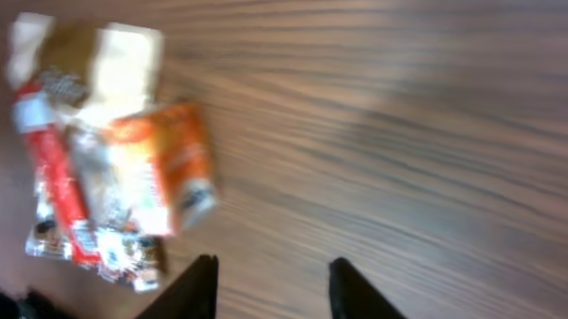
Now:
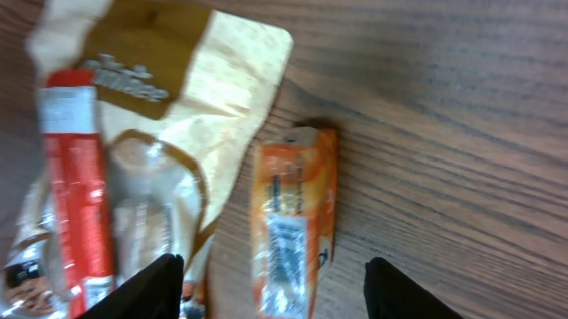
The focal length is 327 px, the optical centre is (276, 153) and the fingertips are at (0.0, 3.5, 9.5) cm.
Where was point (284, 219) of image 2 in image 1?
[143, 168]
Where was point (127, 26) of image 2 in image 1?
[61, 42]
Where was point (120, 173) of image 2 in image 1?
[77, 150]
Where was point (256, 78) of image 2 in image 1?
[143, 69]
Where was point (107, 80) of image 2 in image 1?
[54, 85]
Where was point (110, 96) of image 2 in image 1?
[57, 96]
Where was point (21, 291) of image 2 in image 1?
[46, 236]
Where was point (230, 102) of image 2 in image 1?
[128, 90]
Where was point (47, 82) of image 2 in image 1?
[23, 91]
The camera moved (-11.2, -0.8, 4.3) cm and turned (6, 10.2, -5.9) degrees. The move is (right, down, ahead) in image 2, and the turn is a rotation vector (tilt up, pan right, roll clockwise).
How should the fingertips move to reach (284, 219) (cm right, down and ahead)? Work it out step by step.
Same point in image 1: (143, 168)
Lens distortion: small
With the camera's turn undone = (143, 168) rotated by (-6, -10.2, 5.9) degrees = (65, 187)
Parallax in x = 65 - 284 = -219 px
Pixels from centre = 65 - 276 = -211 px
Depth = (focal length × move right - pixels from centre × move ahead) / parallax = (327 × (-11.2) - (-211) × 4.3) / (-219) = (-3662.4 - (-907.3)) / (-219) = -2755.1 / (-219) = 12.6 cm
Right of the camera = (x - centre x) × depth / focal length = (284 - 276) × 12.6 / 327 = 0.3 cm
Down from the camera = (y - centre y) × depth / focal length = (219 - 153) × 12.6 / 327 = 2.5 cm
From the fingertips = (right, down, depth) - fingertips = (0.3, 2.5, 12.6) - (0.0, 3.5, 9.5) = (0.3, -1.0, 3.1) cm
Is that point where the fingertips would close? no
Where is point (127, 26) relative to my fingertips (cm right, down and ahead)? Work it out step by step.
Same point in image 1: (61, 42)
Lens distortion: small
With the camera's turn undone = (61, 42) rotated by (-6, -10.2, 5.9) degrees = (-11, 39)
Parallax in x = -11 - 127 = -138 px
Pixels from centre = -11 - 276 = -287 px
Depth = (focal length × move right - pixels from centre × move ahead) / parallax = (327 × (-11.2) - (-287) × 4.3) / (-138) = (-3662.4 - (-1234.1)) / (-138) = -2428.3 / (-138) = 17.6 cm
Right of the camera = (x - centre x) × depth / focal length = (127 - 276) × 17.6 / 327 = -8.0 cm
Down from the camera = (y - centre y) × depth / focal length = (26 - 153) × 17.6 / 327 = -6.8 cm
From the fingertips = (right, down, depth) - fingertips = (-8.0, -6.8, 17.6) - (0.0, 3.5, 9.5) = (-8.0, -10.3, 8.1) cm
Is that point where the fingertips would close? no
